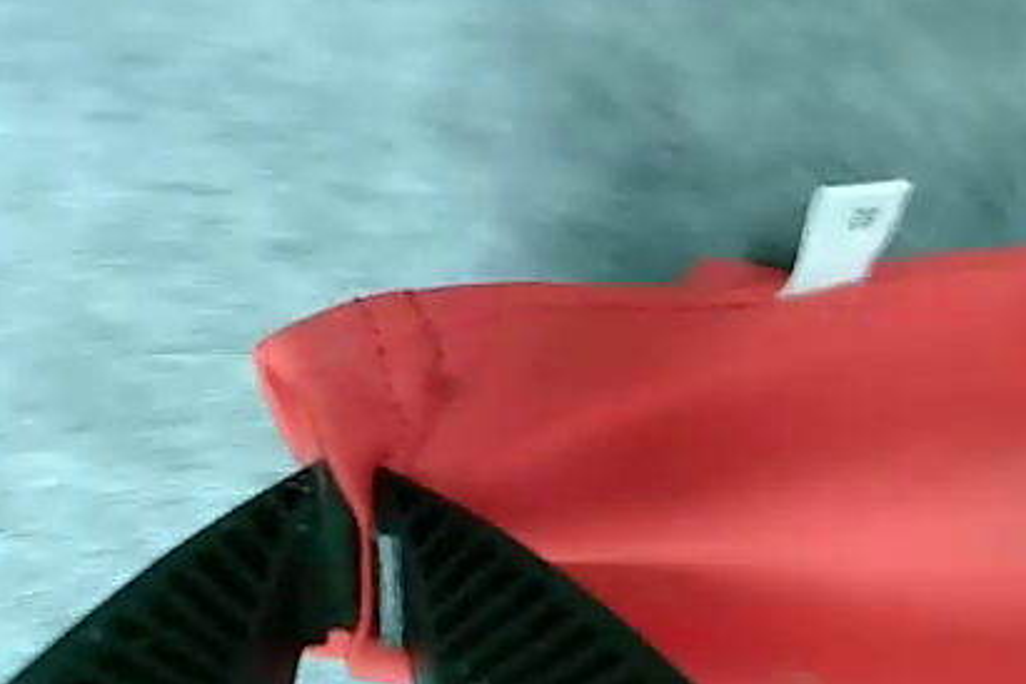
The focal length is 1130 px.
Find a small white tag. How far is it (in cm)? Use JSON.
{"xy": [855, 235], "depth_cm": 18.4}
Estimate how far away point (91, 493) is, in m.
0.209
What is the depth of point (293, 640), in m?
0.118
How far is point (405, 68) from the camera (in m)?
0.174
